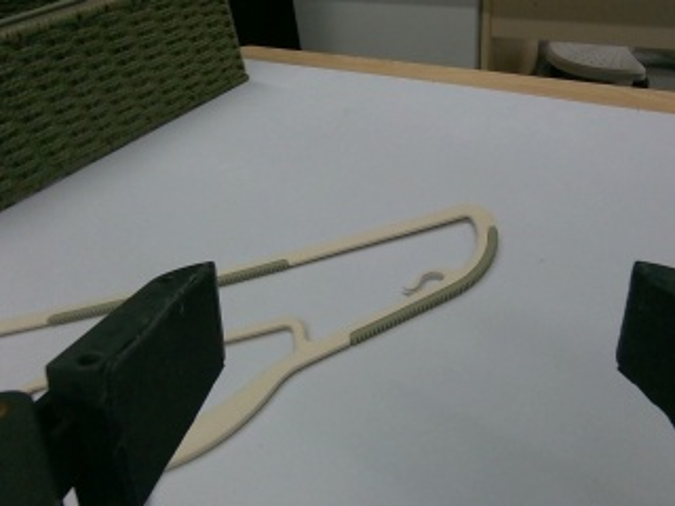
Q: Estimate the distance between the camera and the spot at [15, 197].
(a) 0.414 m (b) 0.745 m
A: (a)
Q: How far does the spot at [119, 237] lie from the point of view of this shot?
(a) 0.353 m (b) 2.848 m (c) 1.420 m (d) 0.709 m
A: (a)
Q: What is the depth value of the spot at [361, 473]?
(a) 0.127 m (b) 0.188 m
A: (b)
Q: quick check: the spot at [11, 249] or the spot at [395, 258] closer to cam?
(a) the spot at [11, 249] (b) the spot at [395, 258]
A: (b)
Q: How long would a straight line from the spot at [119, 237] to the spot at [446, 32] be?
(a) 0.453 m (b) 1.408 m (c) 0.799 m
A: (b)
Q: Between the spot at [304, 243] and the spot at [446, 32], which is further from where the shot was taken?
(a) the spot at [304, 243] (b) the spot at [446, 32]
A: (b)
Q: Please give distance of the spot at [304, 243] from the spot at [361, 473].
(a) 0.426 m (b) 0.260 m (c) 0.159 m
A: (c)
